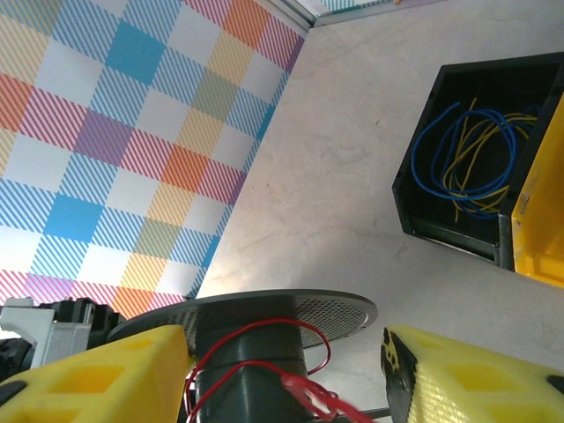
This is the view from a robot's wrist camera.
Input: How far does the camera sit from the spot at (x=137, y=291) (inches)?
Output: I'd say 32.1 inches.
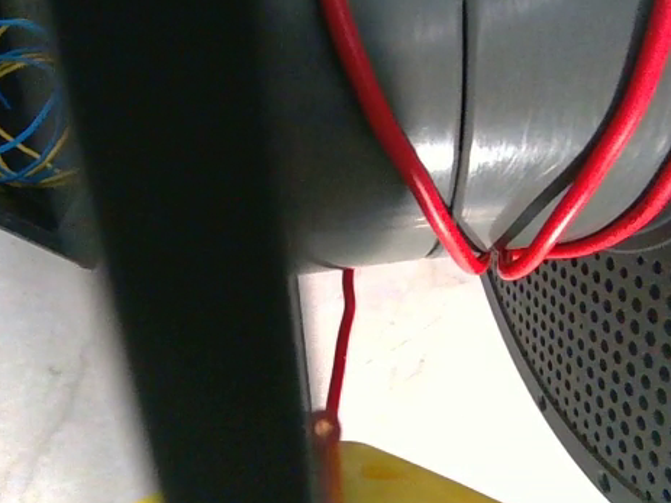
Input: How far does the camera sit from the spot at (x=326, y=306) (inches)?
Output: I'd say 12.8 inches.
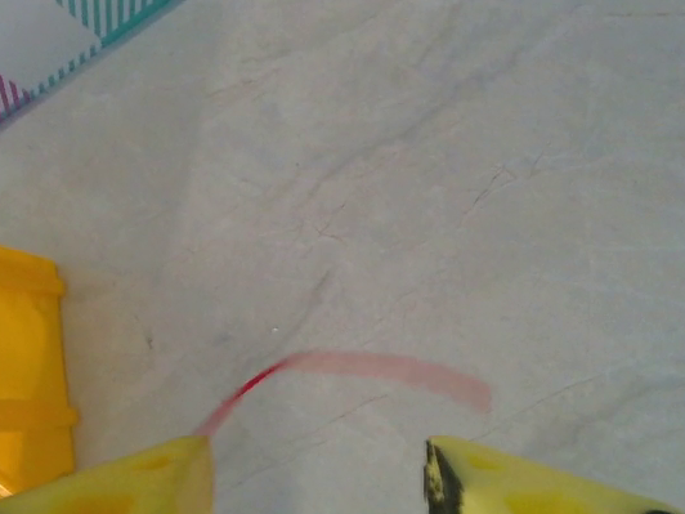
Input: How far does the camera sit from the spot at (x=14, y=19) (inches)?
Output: I'd say 14.8 inches.
